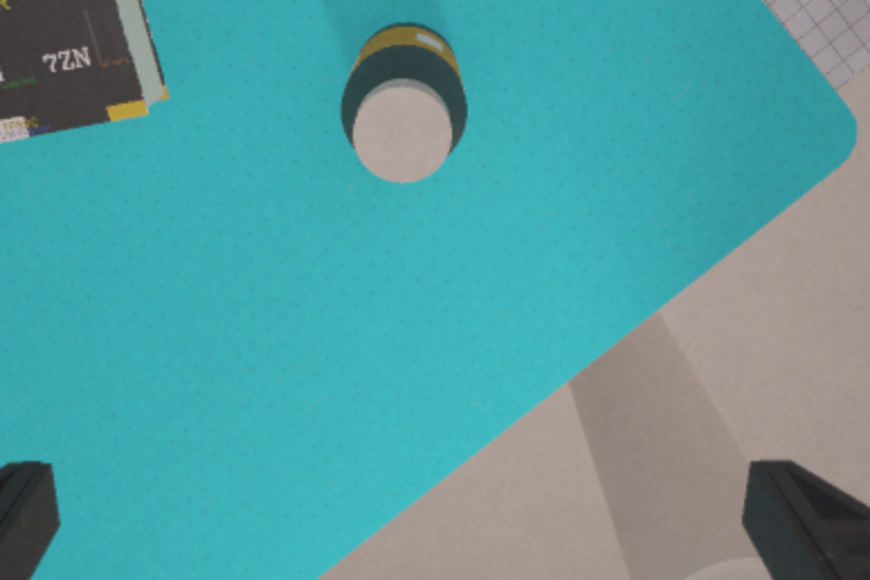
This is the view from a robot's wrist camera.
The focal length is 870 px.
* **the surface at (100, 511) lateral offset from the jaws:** left by 5.9 inches
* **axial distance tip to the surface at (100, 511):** 10.5 inches
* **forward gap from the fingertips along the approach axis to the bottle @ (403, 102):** 6.4 inches
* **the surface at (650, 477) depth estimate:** 19.2 inches
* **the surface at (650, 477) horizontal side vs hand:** right
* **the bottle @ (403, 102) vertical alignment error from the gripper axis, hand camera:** up by 0.6 inches
